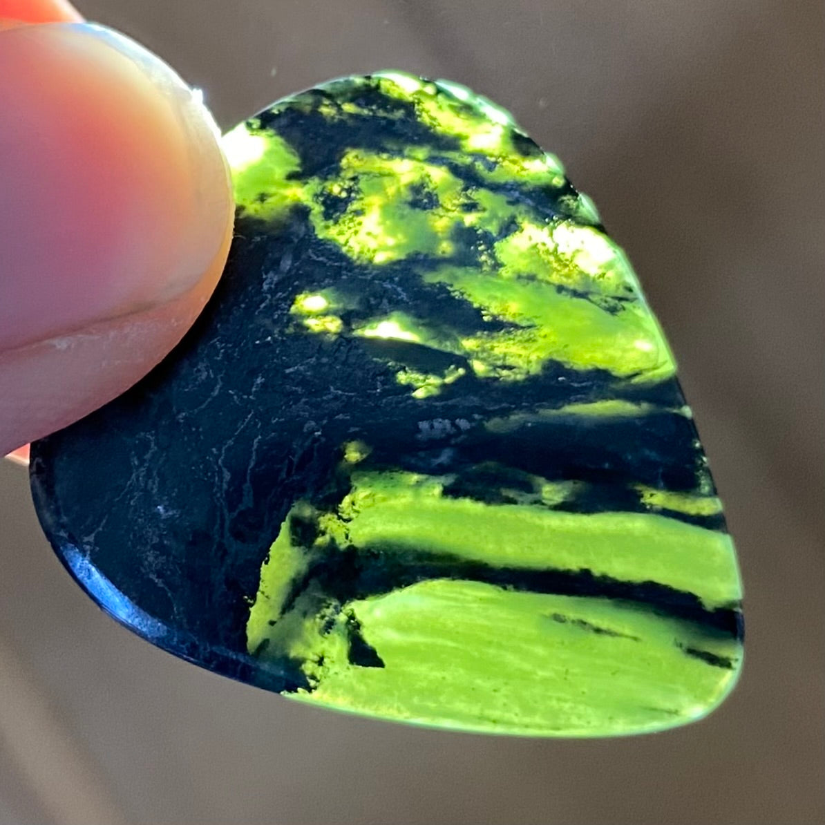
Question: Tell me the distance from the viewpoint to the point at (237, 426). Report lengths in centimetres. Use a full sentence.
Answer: From where the picture was taken, the point at (237, 426) is about 6.2 centimetres away.

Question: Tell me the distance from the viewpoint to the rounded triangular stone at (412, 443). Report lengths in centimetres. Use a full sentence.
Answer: From where the picture was taken, the rounded triangular stone at (412, 443) is about 6.3 centimetres away.

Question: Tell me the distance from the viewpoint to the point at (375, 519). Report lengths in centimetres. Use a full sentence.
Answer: From where the picture was taken, the point at (375, 519) is about 6.2 centimetres away.

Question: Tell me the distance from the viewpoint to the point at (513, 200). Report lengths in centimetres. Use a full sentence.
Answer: From where the picture was taken, the point at (513, 200) is about 6.6 centimetres away.

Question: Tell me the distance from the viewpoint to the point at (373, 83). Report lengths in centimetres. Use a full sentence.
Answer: From where the picture was taken, the point at (373, 83) is about 6.7 centimetres away.

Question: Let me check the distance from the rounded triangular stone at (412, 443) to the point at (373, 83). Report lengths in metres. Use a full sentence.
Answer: Between the rounded triangular stone at (412, 443) and the point at (373, 83), the distance is 0.018 metres.

